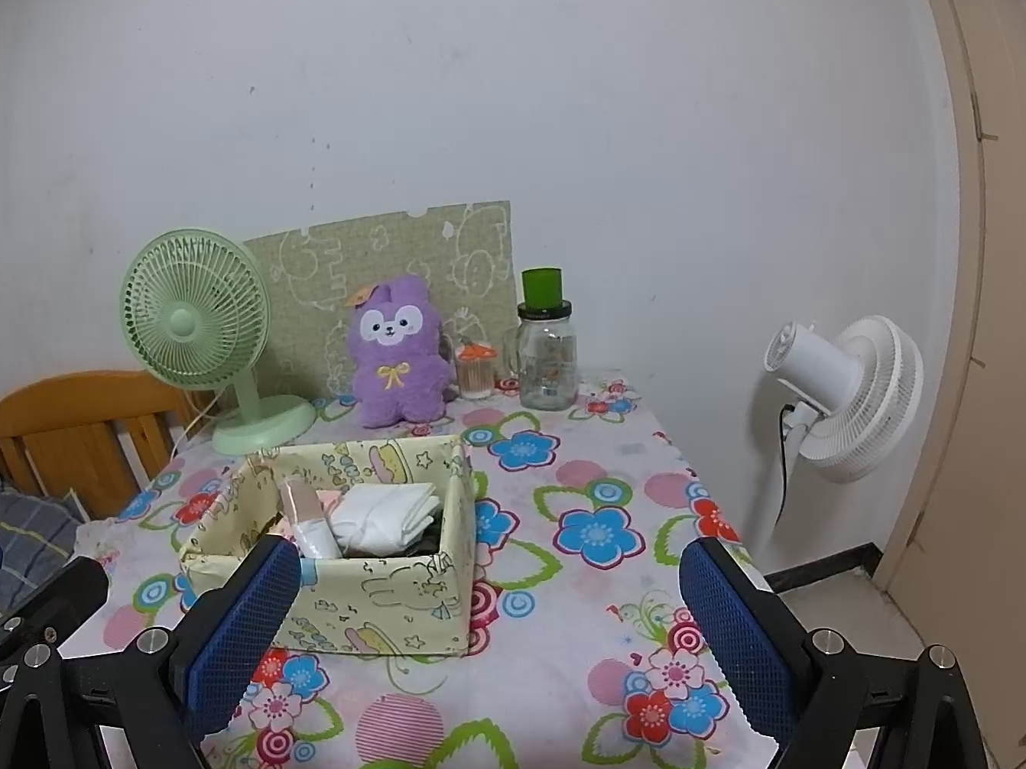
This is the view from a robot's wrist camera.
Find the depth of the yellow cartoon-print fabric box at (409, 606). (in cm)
Estimated at 27.0cm.

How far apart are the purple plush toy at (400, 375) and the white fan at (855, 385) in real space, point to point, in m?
Straight line: 0.690m.

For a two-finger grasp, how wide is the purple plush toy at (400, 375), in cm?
Around 12.4cm, I'd say.

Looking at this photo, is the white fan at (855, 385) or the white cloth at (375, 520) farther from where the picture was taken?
The white fan, it's more distant.

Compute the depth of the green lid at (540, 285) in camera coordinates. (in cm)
The camera is 57.8cm from the green lid at (540, 285).

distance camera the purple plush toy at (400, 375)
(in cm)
Roughly 62.1cm from the viewpoint.

